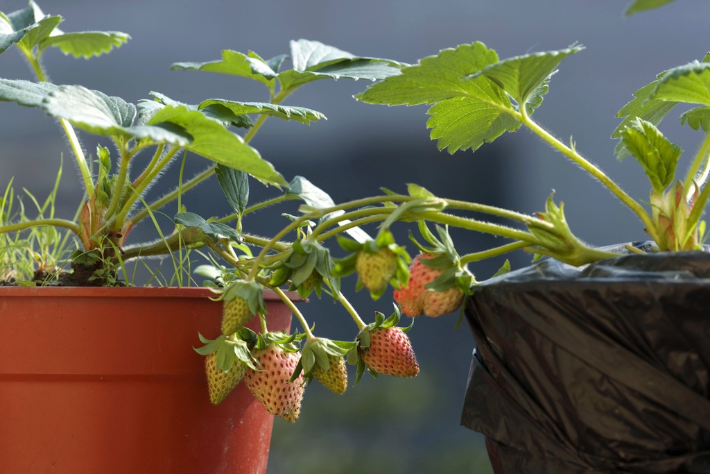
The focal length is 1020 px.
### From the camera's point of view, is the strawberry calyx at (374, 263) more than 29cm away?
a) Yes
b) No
a) Yes

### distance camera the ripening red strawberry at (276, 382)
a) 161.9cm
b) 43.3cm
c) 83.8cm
b) 43.3cm

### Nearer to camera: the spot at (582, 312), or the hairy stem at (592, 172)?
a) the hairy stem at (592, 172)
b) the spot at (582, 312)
b) the spot at (582, 312)

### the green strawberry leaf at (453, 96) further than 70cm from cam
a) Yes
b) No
b) No

